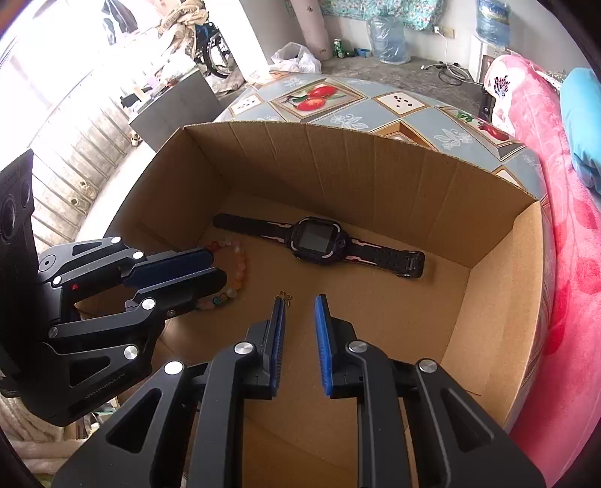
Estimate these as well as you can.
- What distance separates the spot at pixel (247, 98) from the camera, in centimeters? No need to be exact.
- 40 centimeters
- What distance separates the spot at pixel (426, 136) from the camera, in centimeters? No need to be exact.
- 24 centimeters
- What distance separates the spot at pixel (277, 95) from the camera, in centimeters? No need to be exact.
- 38 centimeters
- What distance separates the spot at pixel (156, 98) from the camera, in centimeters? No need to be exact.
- 97 centimeters
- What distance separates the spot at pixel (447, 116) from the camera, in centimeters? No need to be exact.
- 25 centimeters
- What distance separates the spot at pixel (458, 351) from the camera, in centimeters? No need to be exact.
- 12 centimeters
